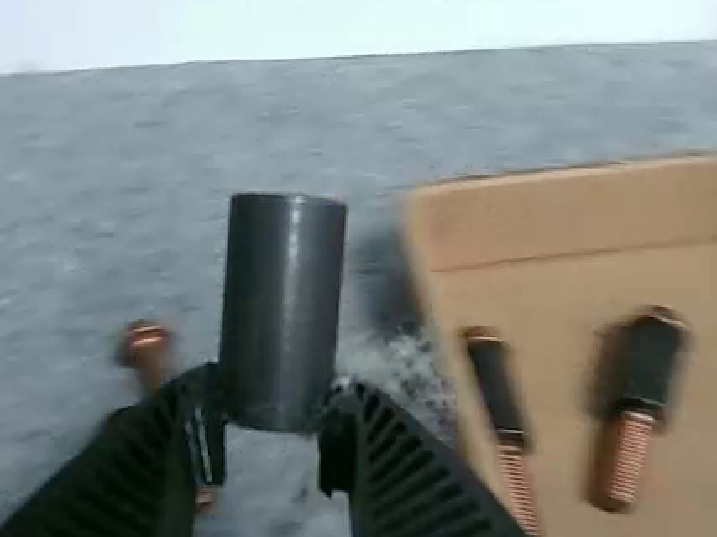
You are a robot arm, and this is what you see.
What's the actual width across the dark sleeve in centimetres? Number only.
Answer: 1.9
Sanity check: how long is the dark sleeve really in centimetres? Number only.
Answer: 3.7
